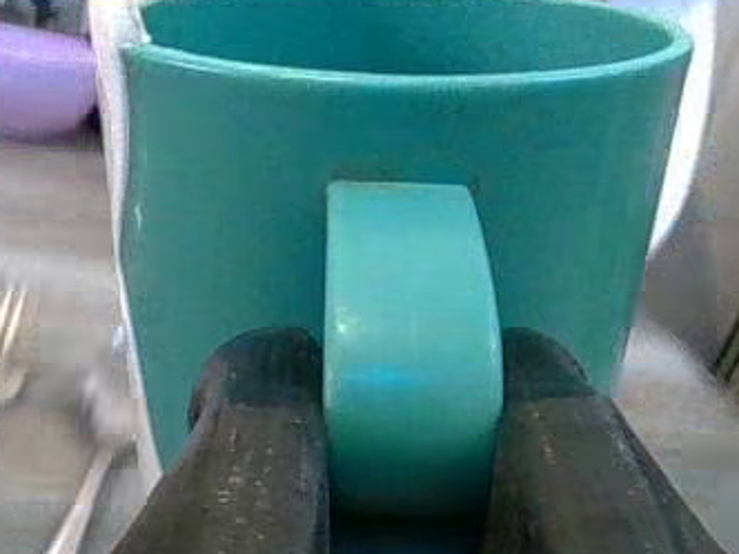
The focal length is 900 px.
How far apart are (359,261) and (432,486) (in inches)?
0.86

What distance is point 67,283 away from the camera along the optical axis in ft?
1.328

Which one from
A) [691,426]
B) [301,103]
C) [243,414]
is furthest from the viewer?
[691,426]

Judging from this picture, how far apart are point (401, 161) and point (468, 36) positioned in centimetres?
8.5

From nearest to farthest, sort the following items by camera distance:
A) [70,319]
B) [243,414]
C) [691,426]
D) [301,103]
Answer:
[243,414], [301,103], [70,319], [691,426]

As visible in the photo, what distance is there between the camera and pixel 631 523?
65 mm

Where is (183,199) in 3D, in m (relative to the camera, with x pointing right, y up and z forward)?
(-0.023, 0.009, 0.109)

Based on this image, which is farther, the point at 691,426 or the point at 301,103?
the point at 691,426

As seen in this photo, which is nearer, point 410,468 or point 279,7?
point 410,468

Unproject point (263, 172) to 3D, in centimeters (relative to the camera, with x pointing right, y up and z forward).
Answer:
(-1.2, 1.2, 10.0)

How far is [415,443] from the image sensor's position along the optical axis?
7.4cm

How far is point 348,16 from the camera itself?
0.176 metres

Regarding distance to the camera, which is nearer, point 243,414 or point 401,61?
point 243,414

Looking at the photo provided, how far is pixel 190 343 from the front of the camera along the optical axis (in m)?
0.118

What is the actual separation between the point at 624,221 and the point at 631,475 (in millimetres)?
55

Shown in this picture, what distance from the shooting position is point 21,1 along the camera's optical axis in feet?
2.282

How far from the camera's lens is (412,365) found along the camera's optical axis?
0.075m

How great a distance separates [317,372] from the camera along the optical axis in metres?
0.083

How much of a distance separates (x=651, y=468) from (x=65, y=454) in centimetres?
24.4

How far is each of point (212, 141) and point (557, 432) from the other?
52 mm

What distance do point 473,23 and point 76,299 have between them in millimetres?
270

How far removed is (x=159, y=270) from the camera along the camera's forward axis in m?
0.118

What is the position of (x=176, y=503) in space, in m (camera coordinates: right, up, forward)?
(-0.014, -0.017, 0.064)
